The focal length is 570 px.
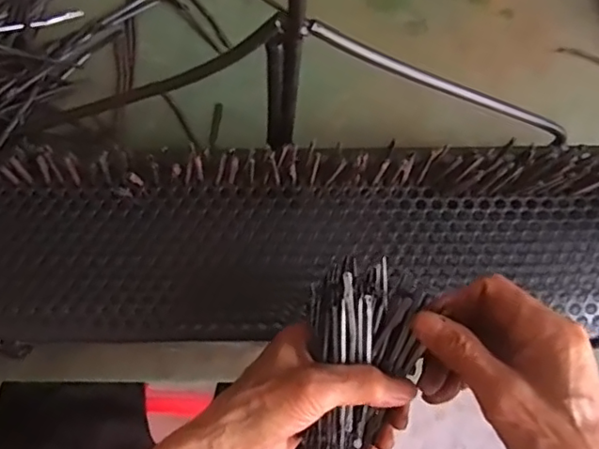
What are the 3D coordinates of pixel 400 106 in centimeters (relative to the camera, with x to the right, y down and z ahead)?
(9.3, -11.1, 54.7)

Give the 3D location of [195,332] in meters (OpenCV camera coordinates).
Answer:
(-0.075, 0.077, 0.406)

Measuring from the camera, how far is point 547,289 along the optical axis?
42.8 cm

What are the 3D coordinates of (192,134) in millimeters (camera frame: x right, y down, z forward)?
(-100, -83, 525)

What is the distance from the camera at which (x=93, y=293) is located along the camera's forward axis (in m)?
0.403

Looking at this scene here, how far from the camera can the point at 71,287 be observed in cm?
40.2

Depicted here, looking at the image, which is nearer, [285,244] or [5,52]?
[285,244]

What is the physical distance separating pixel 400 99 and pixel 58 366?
0.386 m

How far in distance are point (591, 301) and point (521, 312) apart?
144 mm

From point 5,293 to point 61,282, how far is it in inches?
1.57

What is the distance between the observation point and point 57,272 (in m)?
0.406

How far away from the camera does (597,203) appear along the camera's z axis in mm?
450

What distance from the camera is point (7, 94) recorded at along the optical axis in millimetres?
500

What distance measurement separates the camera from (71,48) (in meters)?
0.529

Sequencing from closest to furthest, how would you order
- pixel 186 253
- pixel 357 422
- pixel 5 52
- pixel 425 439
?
pixel 357 422, pixel 186 253, pixel 5 52, pixel 425 439

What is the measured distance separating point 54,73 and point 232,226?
24.6 centimetres

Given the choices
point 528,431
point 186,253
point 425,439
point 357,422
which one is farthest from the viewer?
point 425,439

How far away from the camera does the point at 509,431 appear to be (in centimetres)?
29.8

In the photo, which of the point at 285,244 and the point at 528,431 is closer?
the point at 528,431

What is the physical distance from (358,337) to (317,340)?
0.96 inches

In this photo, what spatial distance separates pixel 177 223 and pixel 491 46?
0.355 metres

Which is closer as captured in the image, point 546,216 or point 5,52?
point 546,216

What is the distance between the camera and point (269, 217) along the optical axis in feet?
1.405
